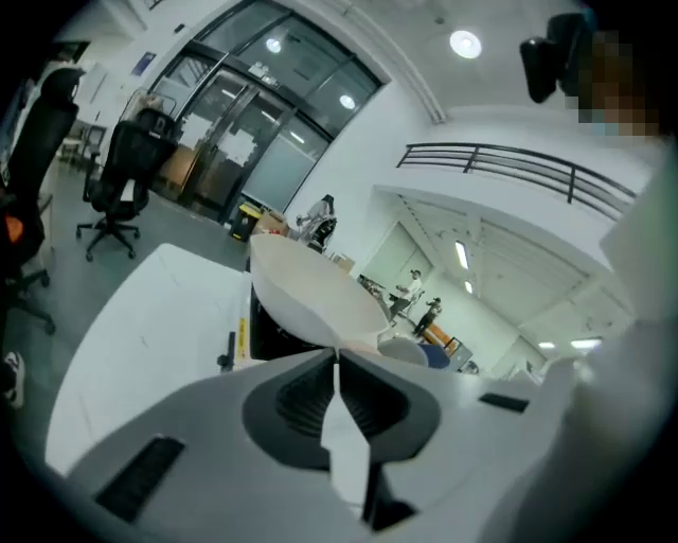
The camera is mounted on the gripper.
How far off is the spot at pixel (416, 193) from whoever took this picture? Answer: Depth: 238.0 centimeters.
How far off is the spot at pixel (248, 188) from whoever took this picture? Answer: Depth: 241.2 centimeters.
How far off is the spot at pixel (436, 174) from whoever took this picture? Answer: Depth: 208.0 centimeters.
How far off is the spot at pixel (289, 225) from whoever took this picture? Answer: Depth: 285.0 centimeters.
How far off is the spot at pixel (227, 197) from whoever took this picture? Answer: Depth: 229.9 centimeters.
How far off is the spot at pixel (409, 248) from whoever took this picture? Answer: Depth: 458.8 centimeters.
